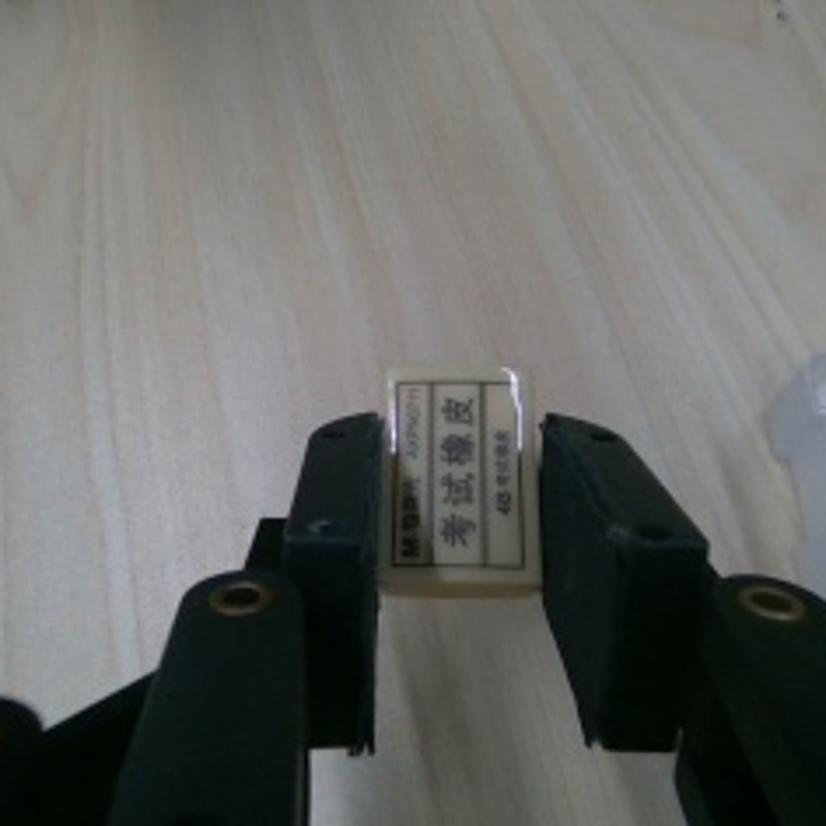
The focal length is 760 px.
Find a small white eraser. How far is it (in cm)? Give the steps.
Position in the image: (460, 533)
Endpoints: (460, 369), (460, 593)
Apparent size = 593 - 369 = 224 px
Real size ≈ 2.8 cm
Depth = focal length * real size / apparent size = 760 * 2.8 / 224 = 9.5 cm
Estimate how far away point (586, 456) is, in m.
0.083
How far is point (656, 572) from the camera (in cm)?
6.5
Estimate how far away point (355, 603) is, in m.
0.066
